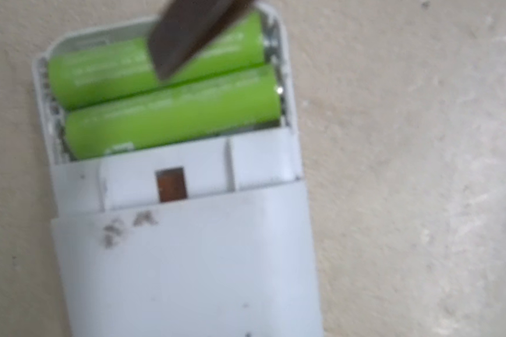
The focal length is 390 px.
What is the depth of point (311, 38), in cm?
8.7
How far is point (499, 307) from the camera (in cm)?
8.9
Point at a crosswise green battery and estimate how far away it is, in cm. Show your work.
Location: (229, 102)
Opposite edges: (65, 140), (277, 91)
Size in the image = sqrt((277 - 65)^2 + (140 - 91)^2) = 218 px
Physical size: about 4.3 cm
Distance from the camera = focal length * physical size / size in the image = 390 * 4.3 / 218 = 7.7 cm
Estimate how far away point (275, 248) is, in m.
0.076
